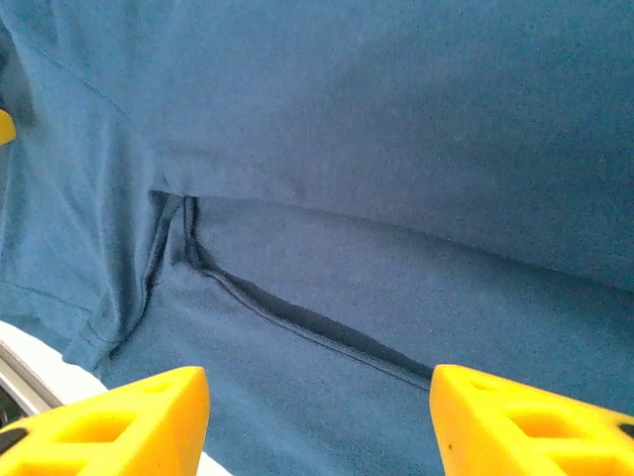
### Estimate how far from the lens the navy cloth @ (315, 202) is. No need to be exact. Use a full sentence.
Measured from the camera, the navy cloth is 16 cm away.

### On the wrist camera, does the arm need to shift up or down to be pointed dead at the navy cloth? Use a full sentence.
To aim directly at the navy cloth, the end effector must shift, in its own camera frame, up.

